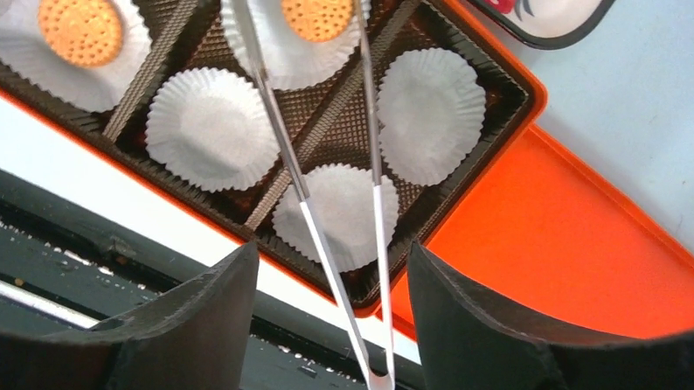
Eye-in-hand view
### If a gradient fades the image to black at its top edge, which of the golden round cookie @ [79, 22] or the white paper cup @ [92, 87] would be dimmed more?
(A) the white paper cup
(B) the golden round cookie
(B)

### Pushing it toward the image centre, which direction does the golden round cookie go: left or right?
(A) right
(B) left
(A)

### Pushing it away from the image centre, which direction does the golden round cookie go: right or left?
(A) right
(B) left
(B)

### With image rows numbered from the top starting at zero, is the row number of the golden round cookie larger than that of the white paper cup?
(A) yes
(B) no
(B)

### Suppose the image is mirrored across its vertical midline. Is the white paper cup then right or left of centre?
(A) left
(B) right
(B)

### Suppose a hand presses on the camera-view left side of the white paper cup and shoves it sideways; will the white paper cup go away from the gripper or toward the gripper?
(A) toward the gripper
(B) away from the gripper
(A)

